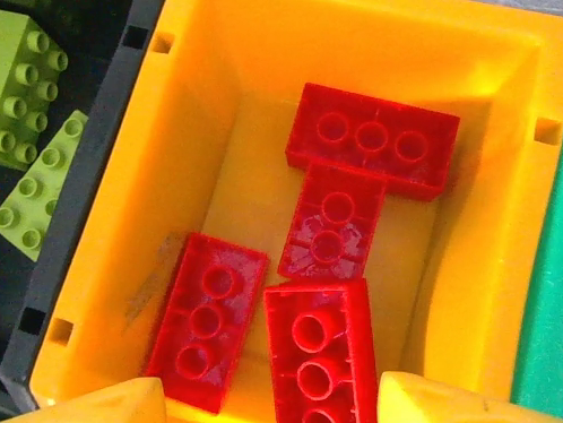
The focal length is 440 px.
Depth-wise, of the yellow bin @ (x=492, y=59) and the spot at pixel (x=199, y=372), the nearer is the yellow bin @ (x=492, y=59).
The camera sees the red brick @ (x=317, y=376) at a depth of 16 cm.
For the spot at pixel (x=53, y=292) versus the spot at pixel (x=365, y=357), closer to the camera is the spot at pixel (x=53, y=292).
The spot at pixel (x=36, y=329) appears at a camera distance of 12 cm.
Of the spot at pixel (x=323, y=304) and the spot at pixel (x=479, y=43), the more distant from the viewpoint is the spot at pixel (x=323, y=304).
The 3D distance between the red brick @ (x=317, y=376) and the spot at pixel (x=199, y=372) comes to 5 cm.
